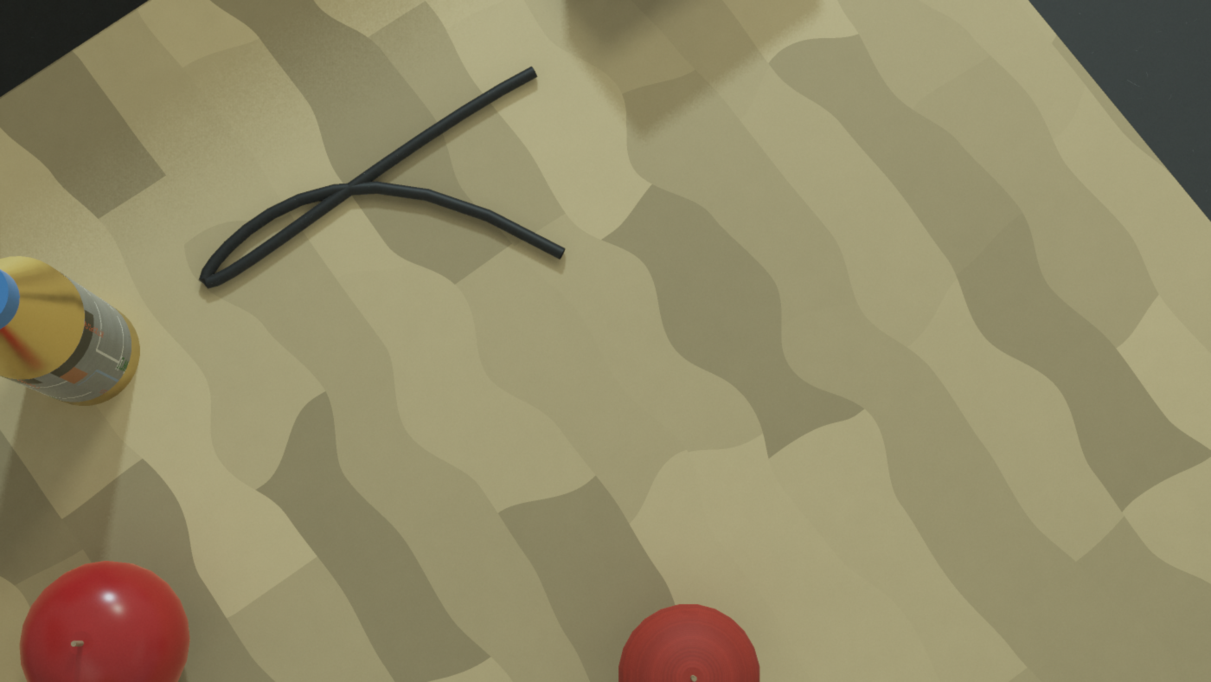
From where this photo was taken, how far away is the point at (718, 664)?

Estimated at 27.9 inches.

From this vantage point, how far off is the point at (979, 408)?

It's about 31.4 inches away.

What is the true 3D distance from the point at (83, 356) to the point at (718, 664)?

Around 13.4 inches, point to point.

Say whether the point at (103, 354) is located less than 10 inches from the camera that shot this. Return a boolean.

false

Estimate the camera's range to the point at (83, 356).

The point at (83, 356) sits about 28.5 inches away.

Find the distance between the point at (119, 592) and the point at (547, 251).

I'd say 10.9 inches.

